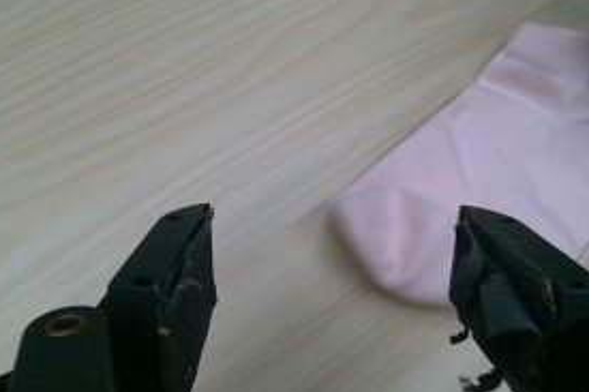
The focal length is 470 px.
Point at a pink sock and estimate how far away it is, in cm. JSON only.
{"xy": [553, 142], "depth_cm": 20.3}
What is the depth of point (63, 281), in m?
0.166
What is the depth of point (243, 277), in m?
0.170
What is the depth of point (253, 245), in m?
0.175
